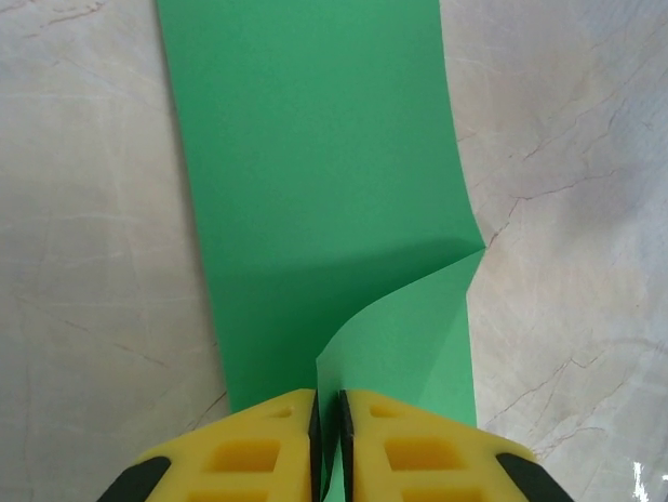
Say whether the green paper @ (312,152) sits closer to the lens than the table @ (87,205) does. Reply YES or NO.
NO
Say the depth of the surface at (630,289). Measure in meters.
0.240
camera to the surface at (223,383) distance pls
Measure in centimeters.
10.3
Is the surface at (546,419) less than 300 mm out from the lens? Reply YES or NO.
YES
